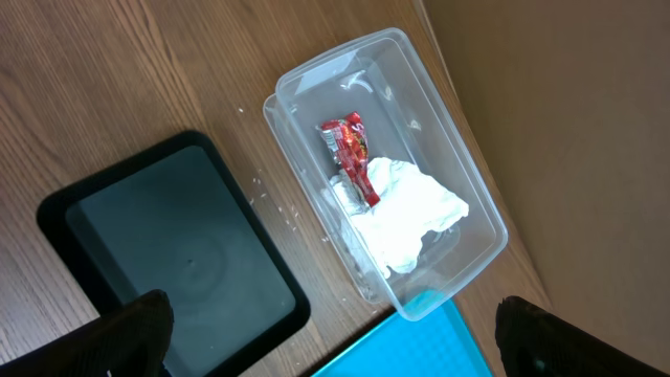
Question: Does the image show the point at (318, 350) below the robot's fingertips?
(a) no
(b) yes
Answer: b

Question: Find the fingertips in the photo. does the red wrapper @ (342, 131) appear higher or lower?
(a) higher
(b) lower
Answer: a

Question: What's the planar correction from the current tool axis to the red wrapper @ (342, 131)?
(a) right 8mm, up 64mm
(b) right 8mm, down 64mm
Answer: b

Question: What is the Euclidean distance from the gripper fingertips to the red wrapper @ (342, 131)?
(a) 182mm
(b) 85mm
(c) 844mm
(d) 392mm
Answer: d

